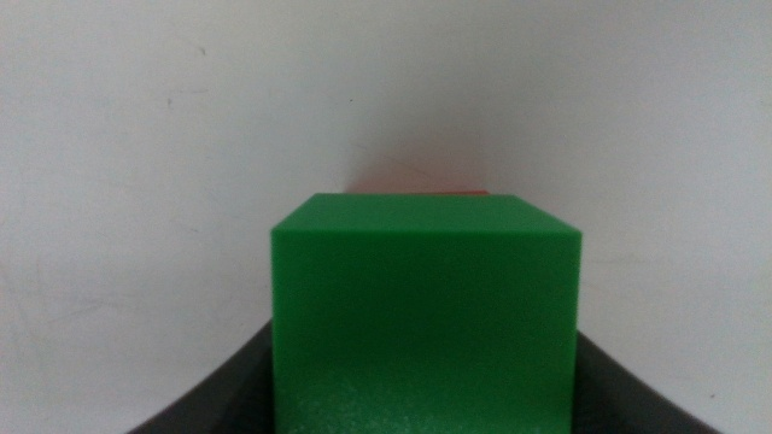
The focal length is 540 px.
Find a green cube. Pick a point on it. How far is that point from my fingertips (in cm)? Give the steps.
Where the fingertips would meet: pixel (416, 361), depth ≈ 11.9 cm
Green cube: pixel (427, 281), depth ≈ 9.6 cm
Ahead = object depth - fingertip depth = 9.6 - 11.9 = -2.3 cm
Right of the fingertips ≈ 0.1 cm
Down from the fingertips ≈ -2.0 cm
Distance = sqrt(ahead^2 + right^2 + down^2) = sqrt((-2.3)^2 + 0.1^2 + (-2.0)^2) = 3.0 cm
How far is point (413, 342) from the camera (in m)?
0.096
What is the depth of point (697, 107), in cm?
18.5
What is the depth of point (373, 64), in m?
0.181
